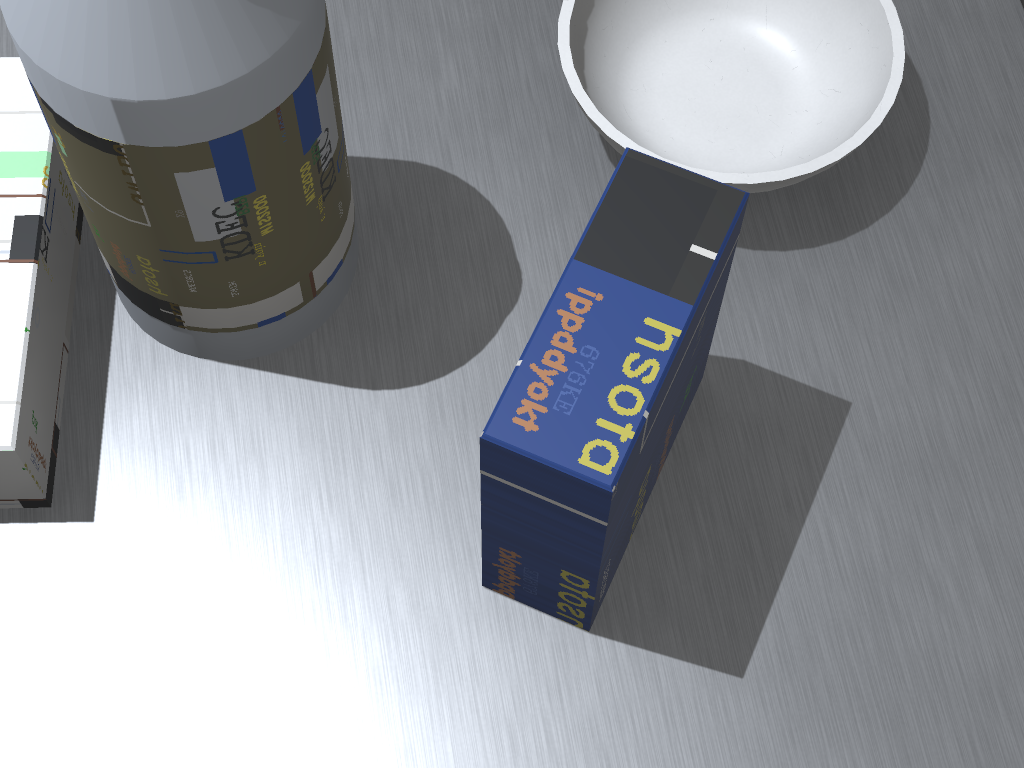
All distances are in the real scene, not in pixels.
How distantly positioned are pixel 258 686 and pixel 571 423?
113mm

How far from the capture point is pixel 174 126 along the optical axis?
32.3cm

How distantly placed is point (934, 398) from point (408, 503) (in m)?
0.134

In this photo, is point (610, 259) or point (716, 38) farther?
point (716, 38)

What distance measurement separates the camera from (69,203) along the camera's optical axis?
0.415 metres

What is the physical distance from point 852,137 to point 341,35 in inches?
5.75

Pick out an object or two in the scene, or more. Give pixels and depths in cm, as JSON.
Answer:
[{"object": "box", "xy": [604, 386], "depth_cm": 31.4}]

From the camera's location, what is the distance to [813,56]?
17.60 inches

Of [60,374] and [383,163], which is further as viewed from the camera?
[383,163]

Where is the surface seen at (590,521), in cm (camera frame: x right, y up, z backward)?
(1.5, -2.7, -32.2)

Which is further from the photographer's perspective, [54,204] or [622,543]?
[54,204]

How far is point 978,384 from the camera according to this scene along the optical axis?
41.1 cm

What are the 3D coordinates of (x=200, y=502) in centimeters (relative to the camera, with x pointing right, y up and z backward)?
(-7.5, -2.9, -39.5)

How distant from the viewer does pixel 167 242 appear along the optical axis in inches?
14.24

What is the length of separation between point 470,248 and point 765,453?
93 mm

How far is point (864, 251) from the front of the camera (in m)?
0.428

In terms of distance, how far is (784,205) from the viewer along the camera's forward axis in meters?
0.435

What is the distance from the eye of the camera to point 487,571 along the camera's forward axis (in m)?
0.375
